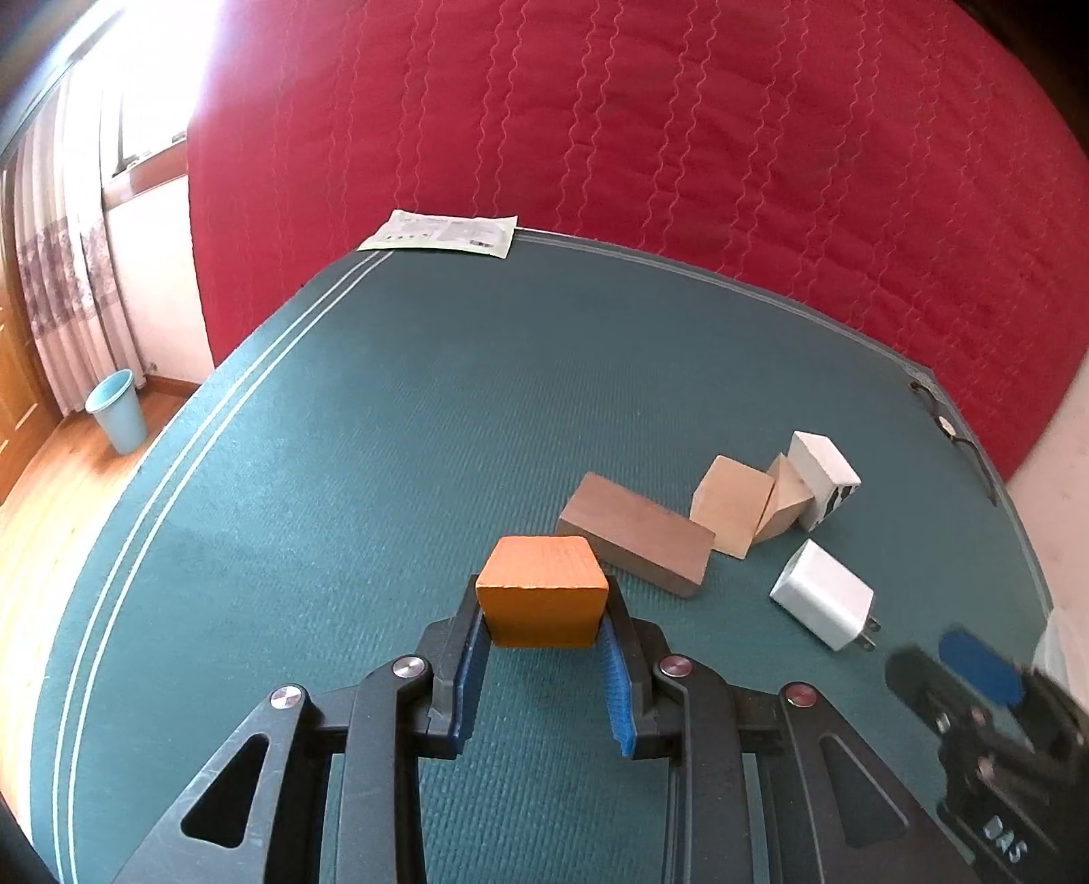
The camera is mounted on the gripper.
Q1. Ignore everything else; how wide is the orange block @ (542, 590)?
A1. About 3.0 centimeters.

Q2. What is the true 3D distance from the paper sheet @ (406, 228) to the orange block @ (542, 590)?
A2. About 41.3 centimeters.

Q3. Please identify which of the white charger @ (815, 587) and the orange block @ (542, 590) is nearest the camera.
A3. The orange block.

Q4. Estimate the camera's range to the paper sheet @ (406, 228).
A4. About 36.0 centimeters.

